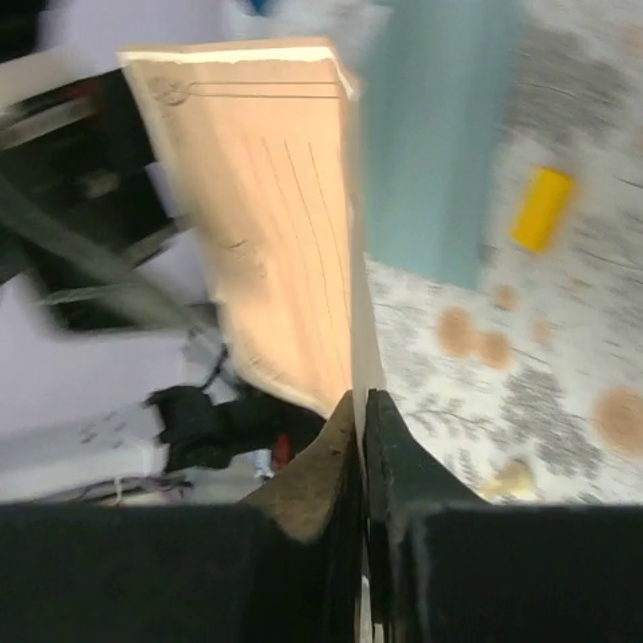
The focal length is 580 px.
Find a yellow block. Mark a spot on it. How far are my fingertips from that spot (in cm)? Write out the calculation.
Where the fingertips would meet: pixel (368, 399), depth ≈ 14.9 cm
Yellow block: pixel (552, 186), depth ≈ 36.5 cm
Forward = object depth − fingertip depth = 36.5 − 14.9 = 21.6 cm
Right of the fingertips ≈ 11.5 cm
Down from the fingertips ≈ -10.7 cm
Straight-line distance = √(forward² + right² + down²) = √(21.6² + 11.5² + (-10.7)²) = 26.7 cm
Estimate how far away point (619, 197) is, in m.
0.339
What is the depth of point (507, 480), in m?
0.426
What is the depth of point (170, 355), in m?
0.932
